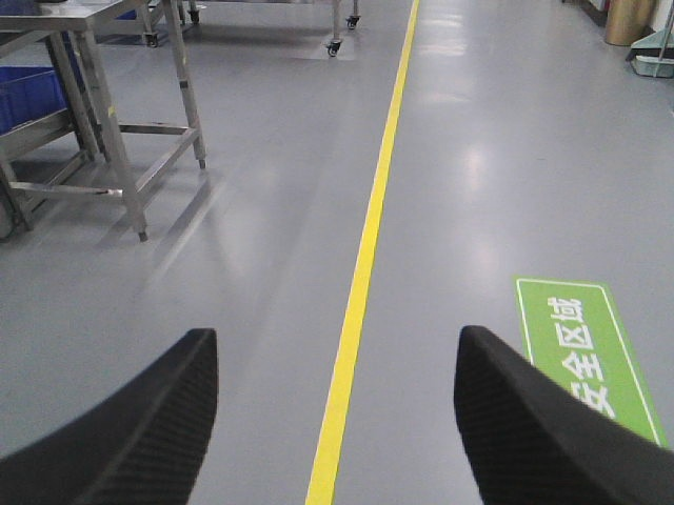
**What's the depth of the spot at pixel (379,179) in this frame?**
About 228.1 cm.

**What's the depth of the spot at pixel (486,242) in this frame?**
About 188.0 cm.

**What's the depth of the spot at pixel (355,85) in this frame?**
About 324.8 cm.

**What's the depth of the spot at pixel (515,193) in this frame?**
About 216.2 cm.

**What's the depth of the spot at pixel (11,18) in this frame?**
About 145.9 cm.

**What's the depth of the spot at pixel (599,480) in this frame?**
About 6.3 cm.

